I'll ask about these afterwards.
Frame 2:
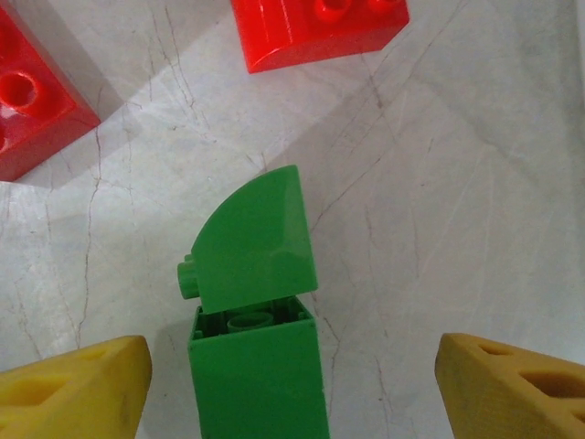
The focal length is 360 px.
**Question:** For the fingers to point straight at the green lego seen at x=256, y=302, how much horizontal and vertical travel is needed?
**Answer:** left 0.4 in; up 0.7 in

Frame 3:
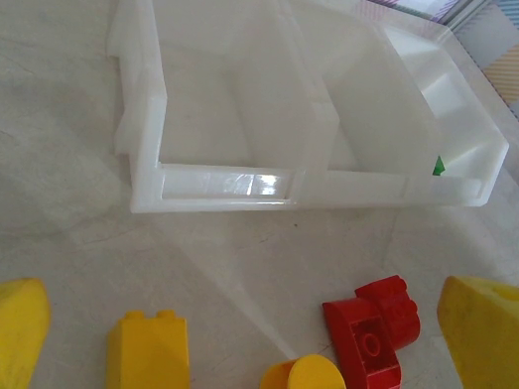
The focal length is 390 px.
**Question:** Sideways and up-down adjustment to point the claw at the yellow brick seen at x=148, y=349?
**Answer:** left 1.7 in; down 3.4 in

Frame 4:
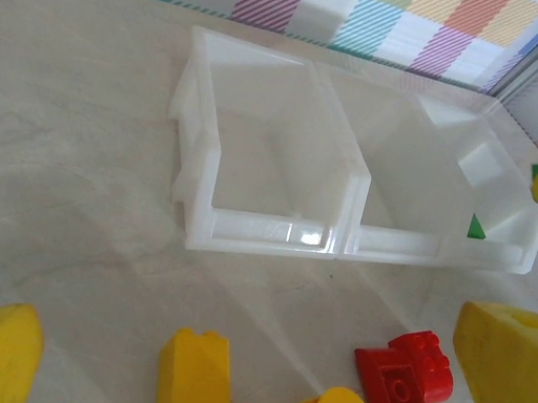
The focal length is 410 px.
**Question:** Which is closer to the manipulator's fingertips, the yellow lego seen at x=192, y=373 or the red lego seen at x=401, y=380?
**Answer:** the yellow lego

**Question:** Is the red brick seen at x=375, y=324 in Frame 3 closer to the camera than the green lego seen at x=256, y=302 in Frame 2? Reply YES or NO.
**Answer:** NO

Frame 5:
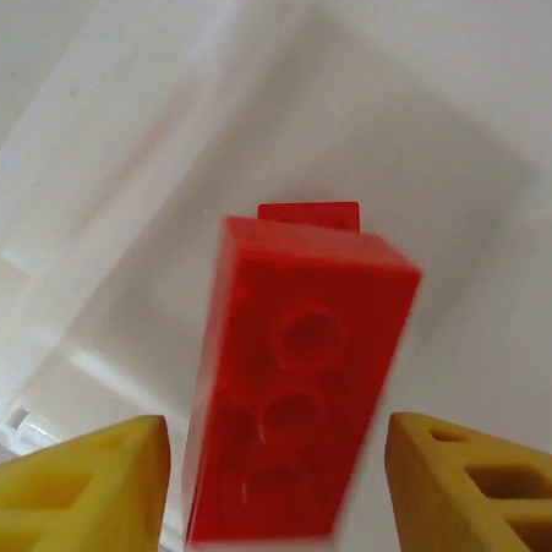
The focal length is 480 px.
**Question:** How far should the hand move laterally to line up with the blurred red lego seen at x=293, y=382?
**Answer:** right 0.1 in

